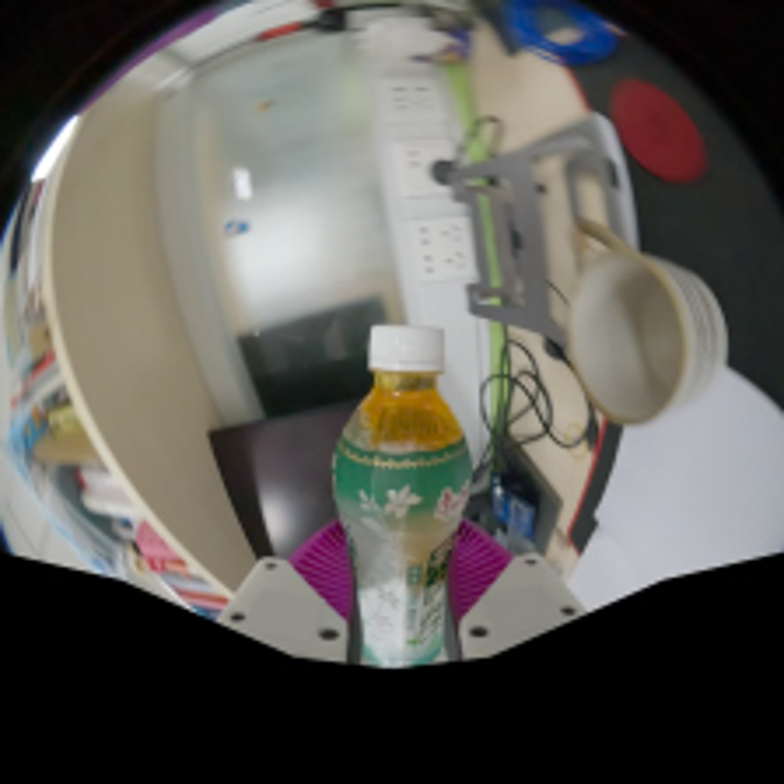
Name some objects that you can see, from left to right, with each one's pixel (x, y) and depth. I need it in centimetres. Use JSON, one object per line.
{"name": "book", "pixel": [215, 603], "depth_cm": 43.4}
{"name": "white power strip", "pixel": [460, 246], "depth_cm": 36.0}
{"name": "black cable", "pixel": [533, 386], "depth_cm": 38.7}

